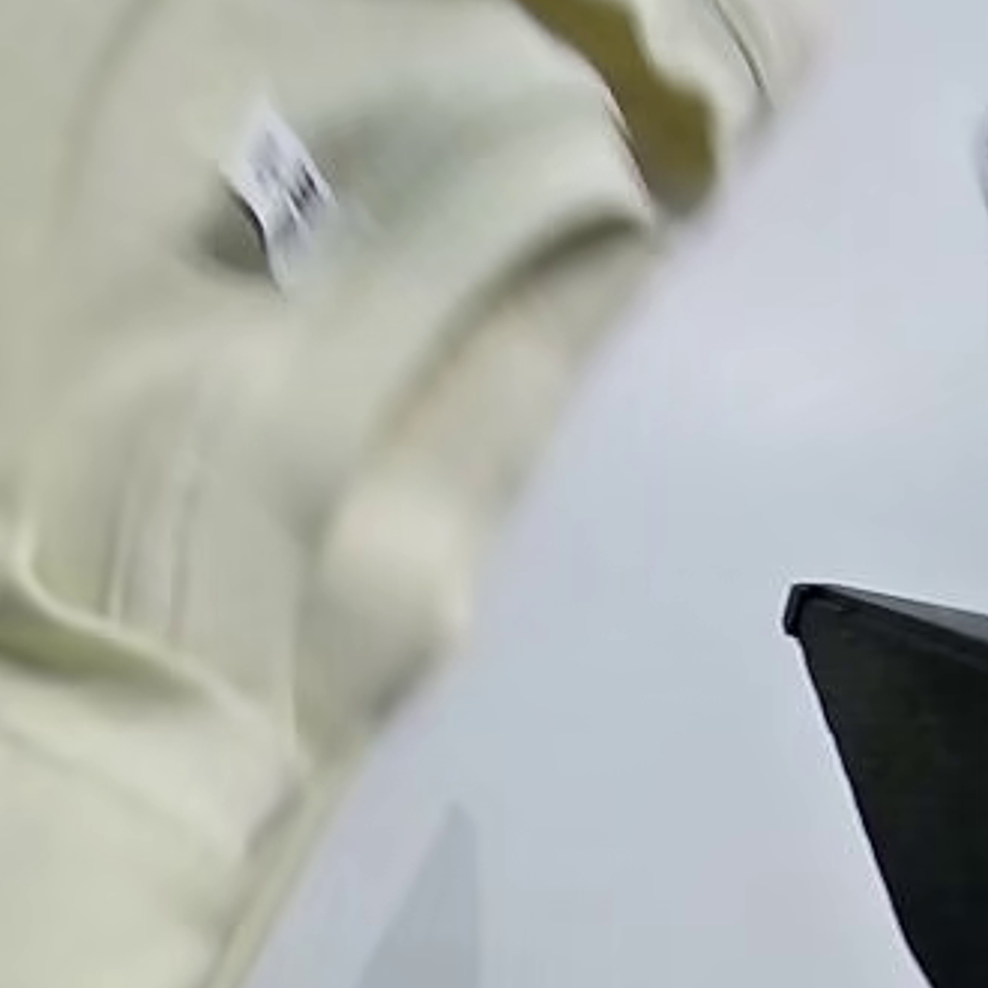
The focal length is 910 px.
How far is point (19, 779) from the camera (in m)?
0.093
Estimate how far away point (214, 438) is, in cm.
10.8
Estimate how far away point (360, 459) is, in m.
0.118
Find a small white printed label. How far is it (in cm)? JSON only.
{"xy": [273, 172], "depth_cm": 12.1}
